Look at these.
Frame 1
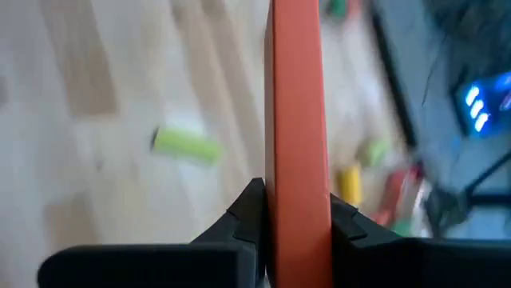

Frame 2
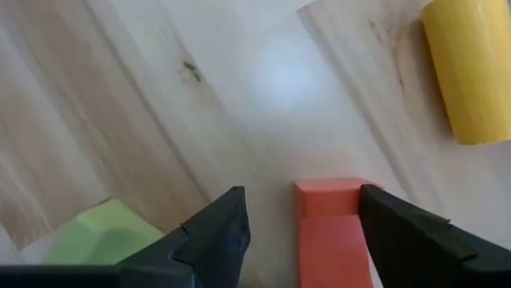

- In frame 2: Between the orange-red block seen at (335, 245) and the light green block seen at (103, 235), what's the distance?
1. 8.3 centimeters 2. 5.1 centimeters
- 1
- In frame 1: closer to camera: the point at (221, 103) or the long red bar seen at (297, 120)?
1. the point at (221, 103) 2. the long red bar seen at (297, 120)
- 2
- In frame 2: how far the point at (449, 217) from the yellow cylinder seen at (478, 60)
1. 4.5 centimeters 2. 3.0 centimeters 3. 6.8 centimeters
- 3
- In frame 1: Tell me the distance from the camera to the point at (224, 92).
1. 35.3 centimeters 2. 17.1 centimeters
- 1
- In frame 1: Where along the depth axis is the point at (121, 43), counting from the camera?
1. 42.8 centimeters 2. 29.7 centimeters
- 2
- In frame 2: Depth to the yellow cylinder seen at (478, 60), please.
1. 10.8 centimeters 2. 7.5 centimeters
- 1
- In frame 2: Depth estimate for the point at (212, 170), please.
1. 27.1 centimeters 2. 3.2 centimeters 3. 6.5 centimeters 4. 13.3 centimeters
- 4
